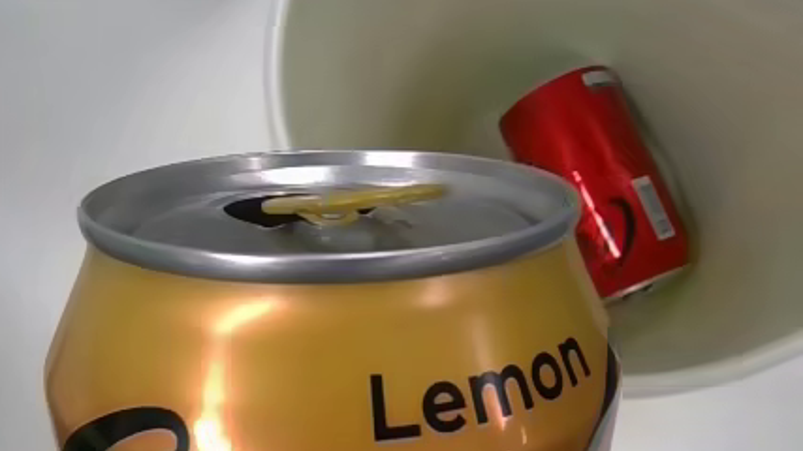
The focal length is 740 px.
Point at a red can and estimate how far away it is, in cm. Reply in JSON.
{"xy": [600, 181], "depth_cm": 36.8}
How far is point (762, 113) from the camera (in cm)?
31.7
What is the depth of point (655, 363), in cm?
22.6
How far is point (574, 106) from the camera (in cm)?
37.4
